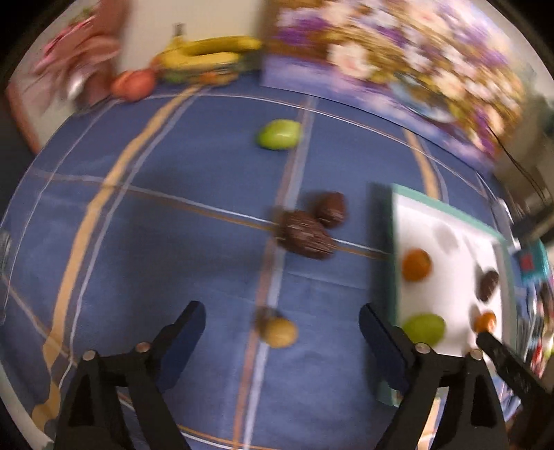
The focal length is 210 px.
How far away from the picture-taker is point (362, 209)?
0.23 meters

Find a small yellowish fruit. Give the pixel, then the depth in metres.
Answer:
(279, 331), 0.147 metres

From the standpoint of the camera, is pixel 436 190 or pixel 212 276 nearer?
pixel 212 276

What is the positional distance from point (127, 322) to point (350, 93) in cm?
46.9

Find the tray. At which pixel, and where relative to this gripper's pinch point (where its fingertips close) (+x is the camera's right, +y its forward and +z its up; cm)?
(398, 249), offset (11.2, 4.8, 2.9)

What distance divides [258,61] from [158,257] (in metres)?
0.45

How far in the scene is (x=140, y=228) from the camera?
18.4cm

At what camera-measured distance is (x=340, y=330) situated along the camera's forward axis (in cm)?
17.1

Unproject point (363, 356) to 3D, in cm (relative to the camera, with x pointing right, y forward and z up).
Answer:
(7.5, 16.2, -10.3)

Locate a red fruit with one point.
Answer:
(133,84)

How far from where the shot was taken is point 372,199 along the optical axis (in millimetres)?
234

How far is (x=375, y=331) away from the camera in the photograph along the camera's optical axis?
0.280 ft

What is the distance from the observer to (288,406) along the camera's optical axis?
13.8 cm

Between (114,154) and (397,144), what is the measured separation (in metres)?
0.45

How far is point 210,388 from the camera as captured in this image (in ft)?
0.45

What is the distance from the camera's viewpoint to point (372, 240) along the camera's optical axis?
0.694 feet

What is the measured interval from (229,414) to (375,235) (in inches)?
8.84

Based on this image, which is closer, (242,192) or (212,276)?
(212,276)

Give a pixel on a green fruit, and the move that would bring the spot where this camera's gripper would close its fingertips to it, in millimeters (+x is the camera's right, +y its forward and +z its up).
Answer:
[279, 134], offset (-1, 94, 162)

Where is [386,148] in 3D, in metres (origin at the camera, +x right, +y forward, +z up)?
(0.167, 0.280, 0.149)
